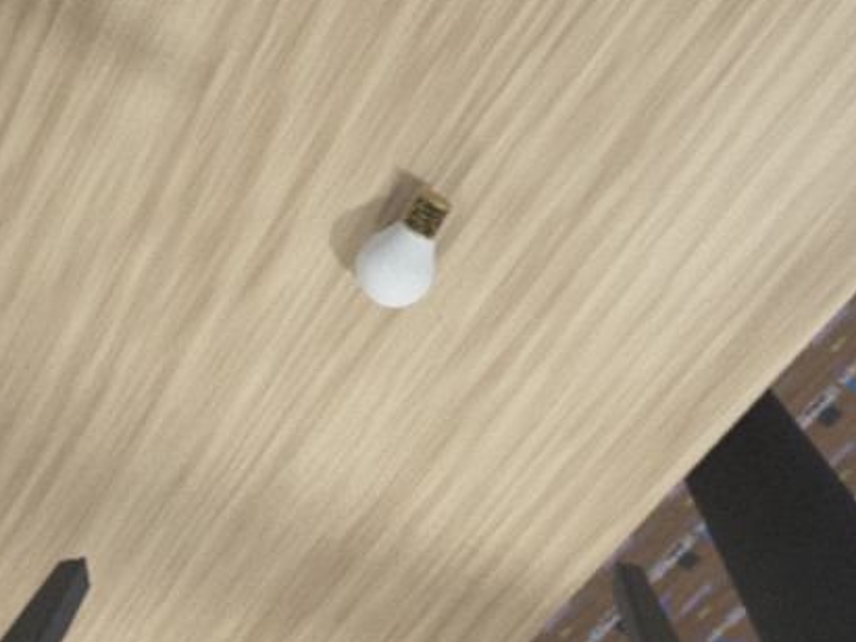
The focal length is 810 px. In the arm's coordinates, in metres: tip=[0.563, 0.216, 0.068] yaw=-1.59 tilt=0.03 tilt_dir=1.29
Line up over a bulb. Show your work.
Bulb: pixel (403, 253)
Spot straight below the gripper: (394, 261)
Gap right in the picture ≈ 0.003 m
Gap up in the picture ≈ 0.003 m
Picture right, in the arm's axes = (cos(yaw), sin(yaw)) = (cos(-1.59), sin(-1.59)) = (-0.019, -1.000)
Picture up, in the arm's axes = (-sin(yaw), cos(yaw)) = (1.000, -0.019)
Move = gap right · picture right + gap up · picture up = 0.003 · (-0.019, -1.000) + 0.003 · (1.000, -0.019) = (0.003, -0.003) m
New position = tip + move = (0.563, 0.216) + (0.003, -0.003) = (0.566, 0.213) m
Distance to move = √(0.003² + (-0.003)²) = 0.004 m
Lined up before the move (within 0.02 m)? 0.004 < 0.02, so yes
